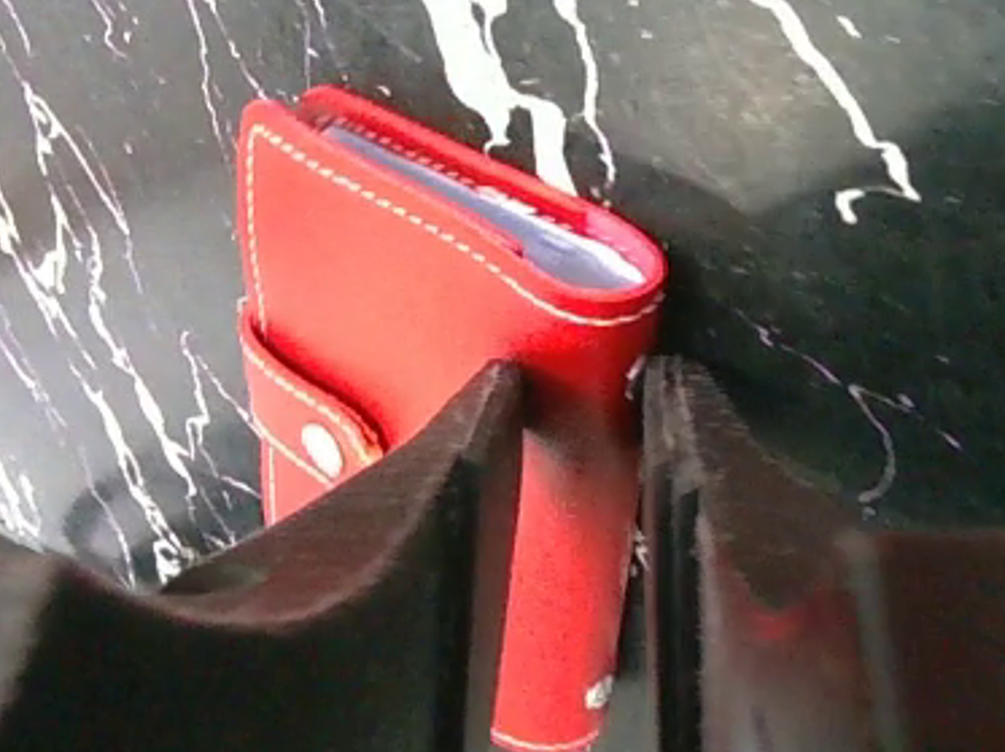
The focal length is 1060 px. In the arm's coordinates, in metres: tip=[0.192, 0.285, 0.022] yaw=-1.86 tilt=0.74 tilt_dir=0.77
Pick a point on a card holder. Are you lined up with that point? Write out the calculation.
Card holder: at (410, 262)
Going straight down, the gripper lands at: (585, 380)
Offset right in the image ≈ -0.025 m
Offset up in the image ≈ 0.014 m
Image right, in the arm's axes = (cos(yaw), sin(yaw)) = (cos(-1.86), sin(-1.86)) = (-0.285, -0.958)
Image up, in the arm's axes = (-sin(yaw), cos(yaw)) = (0.958, -0.285)
Move = offset right × image right + offset up × image up = -0.025 × (-0.285, -0.958) + 0.014 × (0.958, -0.285) = (0.021, 0.020) m
Goal = tip + move = (0.192, 0.285) + (0.021, 0.020) = (0.213, 0.305) m
Distance to move = √(0.021² + 0.020²) = 0.029 m
Lined up (within 0.02 m)? 0.029 ≥ 0.02, so no
